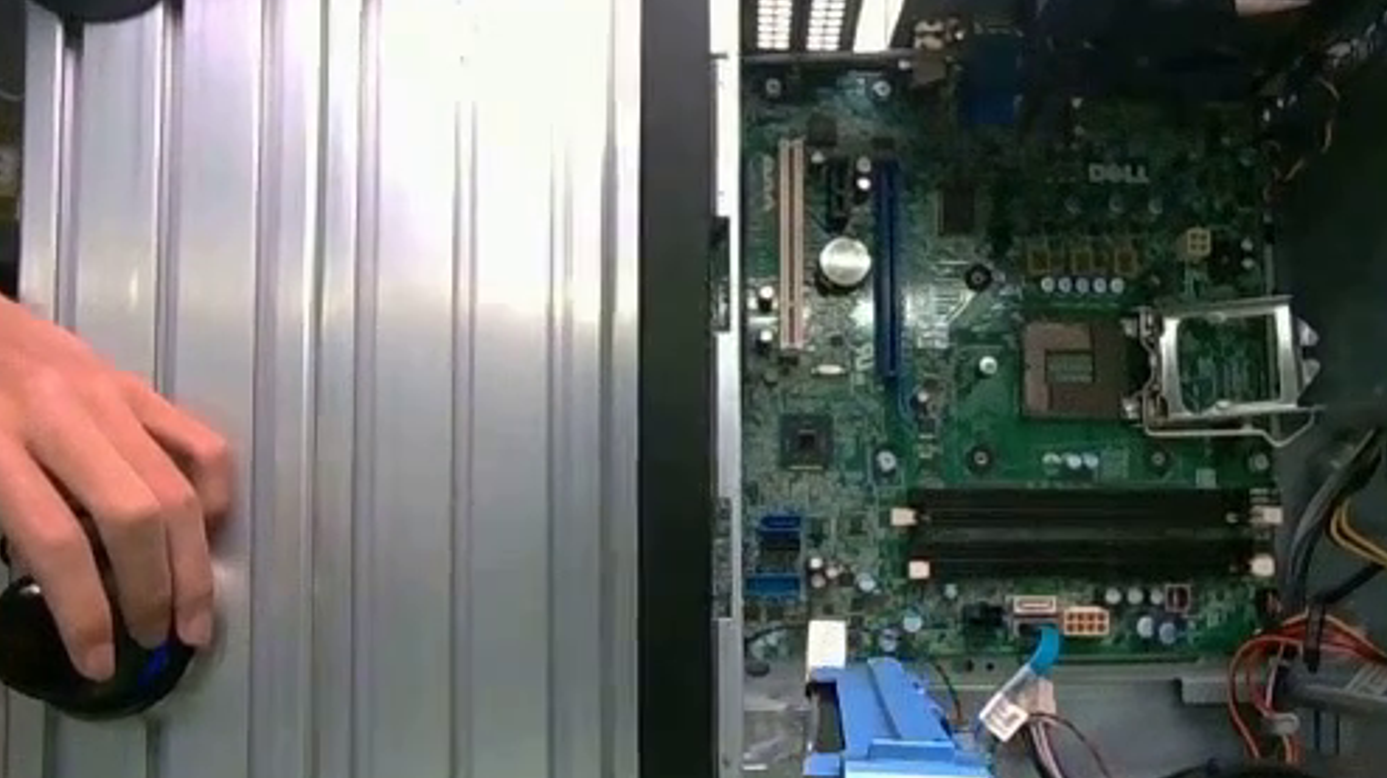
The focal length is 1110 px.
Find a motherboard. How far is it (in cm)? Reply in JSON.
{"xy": [998, 344], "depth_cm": 46.1}
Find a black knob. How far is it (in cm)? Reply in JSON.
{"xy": [26, 653], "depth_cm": 38.8}
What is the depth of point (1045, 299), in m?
0.46
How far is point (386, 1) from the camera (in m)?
0.47
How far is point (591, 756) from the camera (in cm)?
45.6
